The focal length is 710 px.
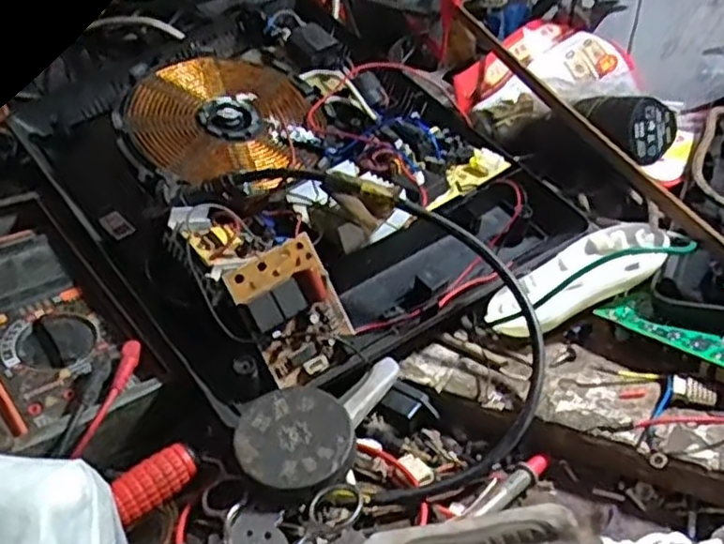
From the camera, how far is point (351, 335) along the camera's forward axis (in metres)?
0.437

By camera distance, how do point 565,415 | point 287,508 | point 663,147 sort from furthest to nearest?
point 663,147 > point 565,415 > point 287,508

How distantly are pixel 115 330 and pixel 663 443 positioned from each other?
0.318m

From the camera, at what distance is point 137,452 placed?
428 mm

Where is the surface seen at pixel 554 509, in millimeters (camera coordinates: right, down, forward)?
(84, 104, 311)

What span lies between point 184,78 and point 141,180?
0.115 meters

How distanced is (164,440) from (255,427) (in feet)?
0.352

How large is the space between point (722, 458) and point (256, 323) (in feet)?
0.804

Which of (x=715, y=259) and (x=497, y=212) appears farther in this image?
(x=497, y=212)

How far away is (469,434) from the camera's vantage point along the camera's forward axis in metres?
0.407

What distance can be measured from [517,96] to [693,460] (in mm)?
476

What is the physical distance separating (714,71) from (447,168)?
1.250ft

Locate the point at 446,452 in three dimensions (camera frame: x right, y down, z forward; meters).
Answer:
(0.048, 0.101, 0.401)

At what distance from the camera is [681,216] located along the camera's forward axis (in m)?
0.449

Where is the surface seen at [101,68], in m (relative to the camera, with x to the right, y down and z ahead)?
(-0.293, -0.229, 0.803)

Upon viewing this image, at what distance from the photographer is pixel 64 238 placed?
48.3 cm

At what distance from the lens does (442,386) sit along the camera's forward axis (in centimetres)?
41.4

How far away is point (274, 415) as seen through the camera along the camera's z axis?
36.0cm

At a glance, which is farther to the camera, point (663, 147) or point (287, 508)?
point (663, 147)

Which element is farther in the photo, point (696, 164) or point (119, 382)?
point (696, 164)

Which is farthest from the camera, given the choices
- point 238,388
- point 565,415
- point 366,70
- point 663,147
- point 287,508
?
point 366,70

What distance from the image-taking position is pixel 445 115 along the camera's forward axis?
1.908ft

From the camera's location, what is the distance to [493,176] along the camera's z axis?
1.648ft
